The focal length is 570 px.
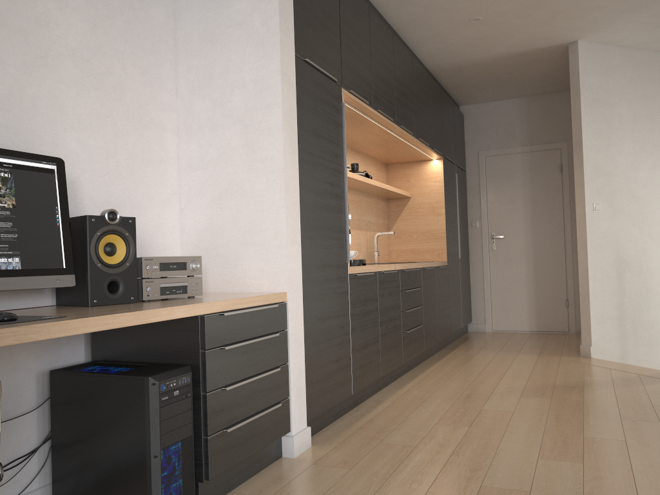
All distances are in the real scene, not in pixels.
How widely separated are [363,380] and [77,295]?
1.89 meters

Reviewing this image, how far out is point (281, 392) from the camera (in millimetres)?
2540

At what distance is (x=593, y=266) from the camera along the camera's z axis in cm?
485

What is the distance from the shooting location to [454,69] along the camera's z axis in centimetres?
554

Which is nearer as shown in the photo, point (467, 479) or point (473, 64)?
point (467, 479)

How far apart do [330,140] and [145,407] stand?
1809mm

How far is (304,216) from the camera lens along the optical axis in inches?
111

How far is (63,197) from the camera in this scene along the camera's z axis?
2.03 meters

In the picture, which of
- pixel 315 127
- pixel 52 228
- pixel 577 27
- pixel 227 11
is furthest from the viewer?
pixel 577 27

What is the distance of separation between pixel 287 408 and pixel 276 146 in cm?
120

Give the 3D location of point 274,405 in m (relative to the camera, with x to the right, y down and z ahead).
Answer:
(-0.24, 0.68, 2.48)

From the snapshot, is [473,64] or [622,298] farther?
[473,64]

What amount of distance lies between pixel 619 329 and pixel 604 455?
2.77 meters

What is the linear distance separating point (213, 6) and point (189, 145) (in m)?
0.69

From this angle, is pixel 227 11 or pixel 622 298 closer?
pixel 227 11

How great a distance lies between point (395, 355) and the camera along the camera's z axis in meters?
4.04

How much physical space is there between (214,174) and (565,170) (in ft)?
15.9

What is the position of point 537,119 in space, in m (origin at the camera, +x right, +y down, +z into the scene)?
(2.36, -1.46, 6.51)

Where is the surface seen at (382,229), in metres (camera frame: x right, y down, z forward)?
(0.53, -0.18, 5.75)

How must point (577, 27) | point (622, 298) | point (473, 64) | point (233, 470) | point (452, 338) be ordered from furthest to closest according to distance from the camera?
point (452, 338), point (473, 64), point (622, 298), point (577, 27), point (233, 470)

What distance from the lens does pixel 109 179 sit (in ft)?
8.05

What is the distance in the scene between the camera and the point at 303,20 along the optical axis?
2.89m

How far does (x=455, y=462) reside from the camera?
246cm
